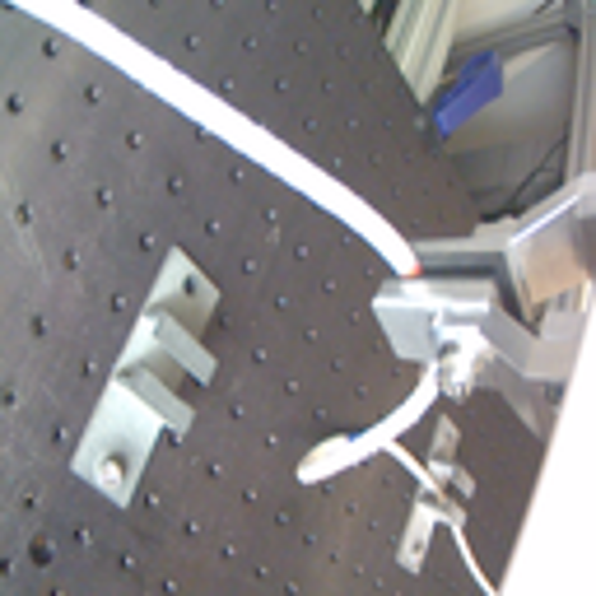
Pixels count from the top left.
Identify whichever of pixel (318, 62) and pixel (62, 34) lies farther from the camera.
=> Pixel (318, 62) sits farther back.
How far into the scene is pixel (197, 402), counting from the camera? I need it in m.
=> Around 0.234 m.
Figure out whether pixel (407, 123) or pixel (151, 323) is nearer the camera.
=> Pretty sure it's pixel (151, 323).
